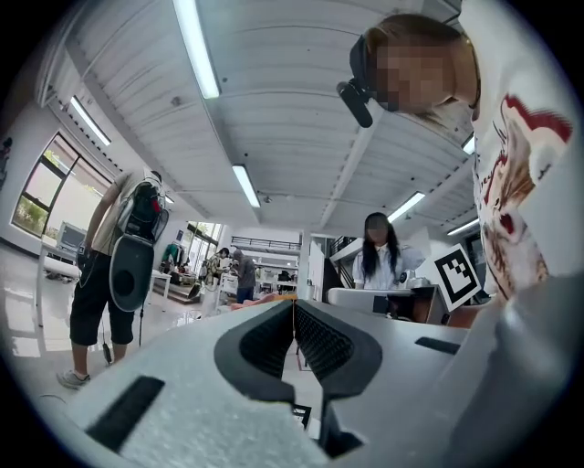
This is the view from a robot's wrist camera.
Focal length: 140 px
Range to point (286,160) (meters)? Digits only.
2.15
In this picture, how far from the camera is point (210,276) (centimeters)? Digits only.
238
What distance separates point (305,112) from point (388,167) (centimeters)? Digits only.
162
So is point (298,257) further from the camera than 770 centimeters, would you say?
No
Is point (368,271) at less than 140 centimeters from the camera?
Yes
